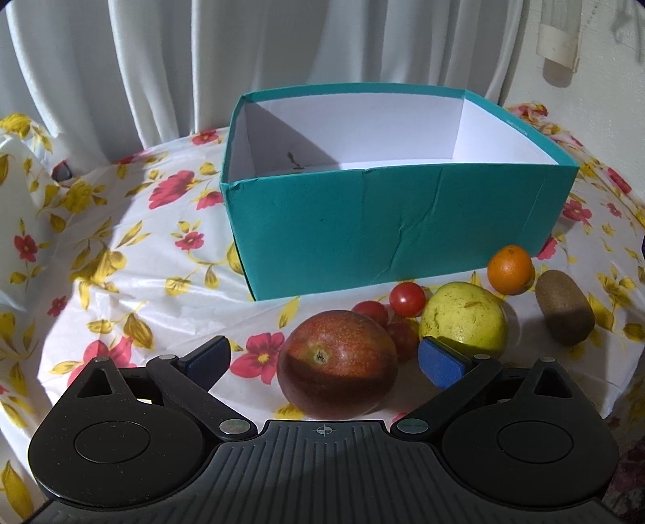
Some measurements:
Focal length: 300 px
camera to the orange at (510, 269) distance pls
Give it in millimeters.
Roughly 204 mm.
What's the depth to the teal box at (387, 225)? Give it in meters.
Approximately 0.186 m.
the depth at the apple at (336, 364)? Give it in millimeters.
Close to 141 mm.
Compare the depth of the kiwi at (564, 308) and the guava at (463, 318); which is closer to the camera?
The guava sits closer.
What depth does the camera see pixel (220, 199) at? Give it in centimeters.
Around 32.3 cm.
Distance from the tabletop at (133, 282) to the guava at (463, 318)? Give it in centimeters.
Close to 27.5 cm.
